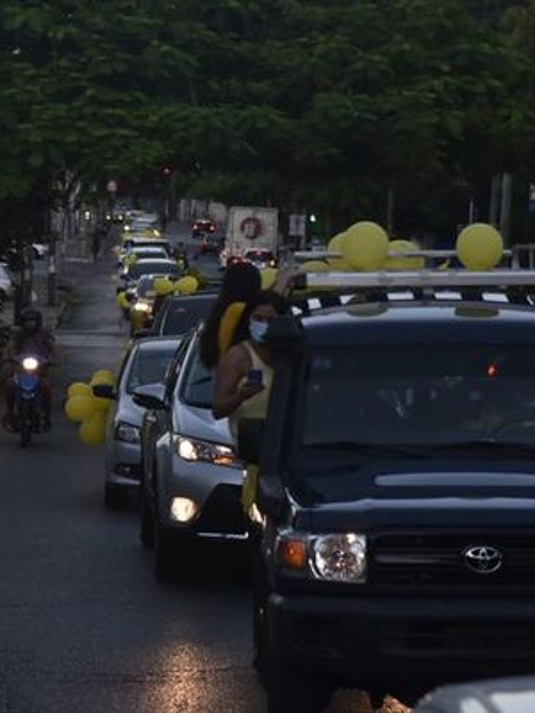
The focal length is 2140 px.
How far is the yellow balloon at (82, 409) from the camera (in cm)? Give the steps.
Edges: (64, 407), (95, 407)
Physical size ≈ 29.4 cm
Apparent size = 95 − 64 = 31 px
Distance from the camera = focal length × physical size / apparent size = 2140 × 29.4 / 31 = 2029.5 cm
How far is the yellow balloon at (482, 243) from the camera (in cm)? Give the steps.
Edges: (455, 246), (504, 246)
Physical size ≈ 31.1 cm
Apparent size = 504 − 455 = 49 px
Distance from the camera = focal length × physical size / apparent size = 2140 × 31.1 / 49 = 1358.2 cm
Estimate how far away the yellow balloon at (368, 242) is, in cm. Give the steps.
Edges: (366, 221), (366, 270)
Physical size ≈ 30.1 cm
Apparent size = 270 − 221 = 49 px
Distance from the camera = focal length × physical size / apparent size = 2140 × 30.1 / 49 = 1314.6 cm
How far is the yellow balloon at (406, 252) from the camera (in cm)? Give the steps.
Edges: (385, 265), (424, 264)
Physical size ≈ 26.1 cm
Apparent size = √((424 − 385)² + (265 − 264)²) = 39 px
Distance from the camera = focal length × physical size / apparent size = 2140 × 26.1 / 39 = 1432.2 cm
